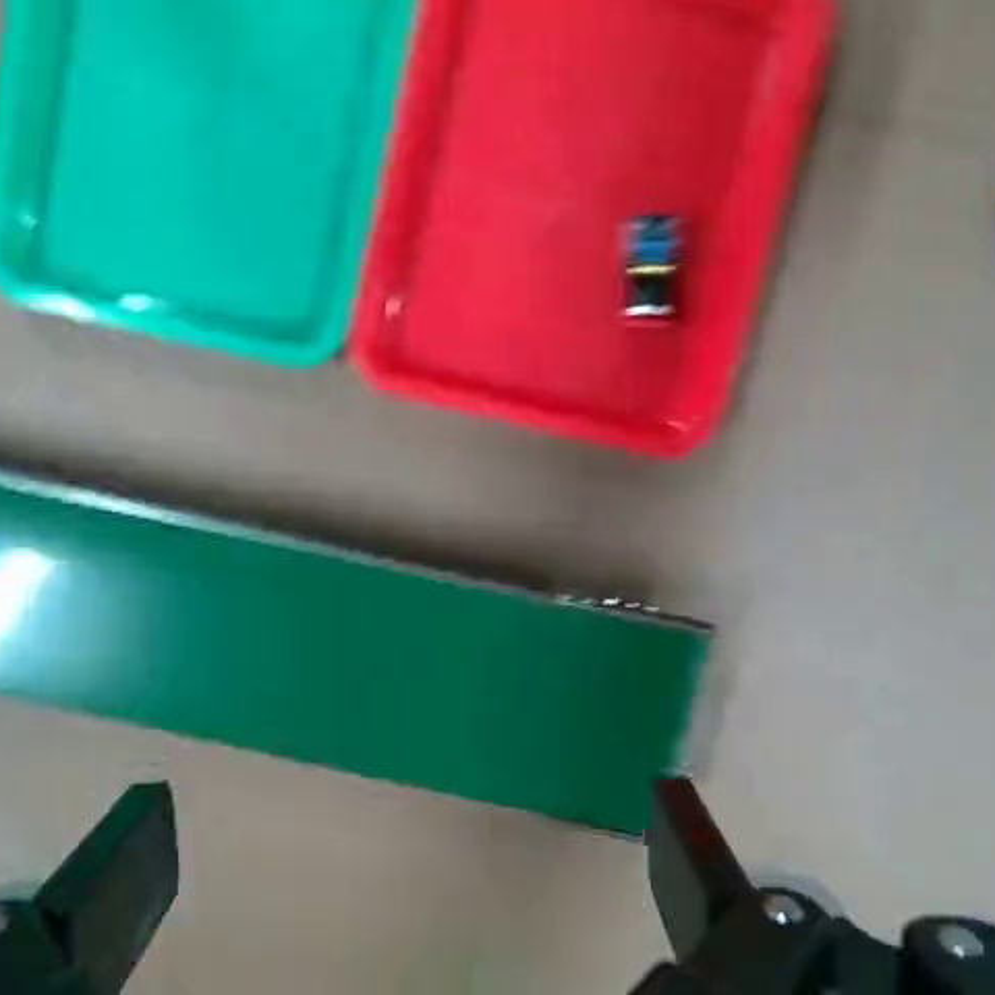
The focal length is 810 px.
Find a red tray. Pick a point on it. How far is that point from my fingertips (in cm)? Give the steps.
Where the fingertips would meet: at (418, 782), depth ≈ 15.6 cm
Red tray: at (558, 119), depth ≈ 55.5 cm
Ahead = object depth - fingertip depth = 55.5 - 15.6 = 39.9 cm
Right of the fingertips ≈ 7.5 cm
Down from the fingertips ≈ -32.0 cm
Distance = sqrt(ahead^2 + right^2 + down^2) = sqrt(39.9^2 + 7.5^2 + (-32.0)^2) = 51.7 cm
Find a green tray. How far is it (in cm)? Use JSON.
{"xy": [185, 150], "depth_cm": 56.2}
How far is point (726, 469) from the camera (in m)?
0.593
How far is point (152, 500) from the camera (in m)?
0.604
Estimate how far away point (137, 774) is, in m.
0.638
